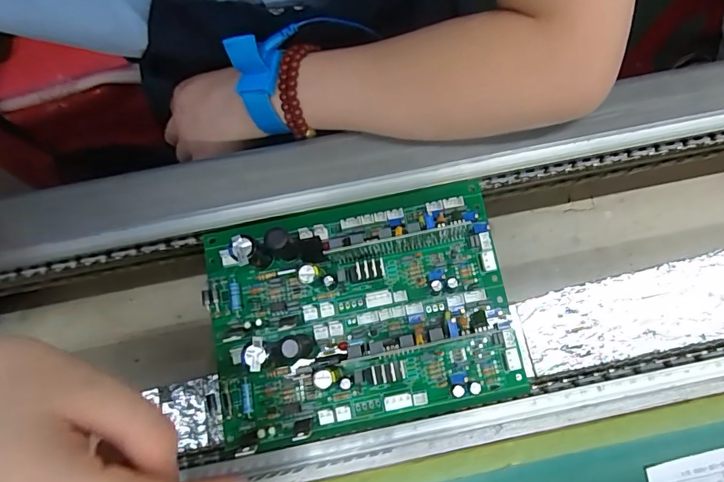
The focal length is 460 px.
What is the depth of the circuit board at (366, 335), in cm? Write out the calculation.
Edges: (213, 345), (503, 282)
Actual span ≈ 17.4 cm
Span in pixels = √((503 - 213)² + (345 - 282)²) = 297 px
Distance = focal length · actual span / span in pixels = 460 · 17.4 / 297 = 26.9 cm
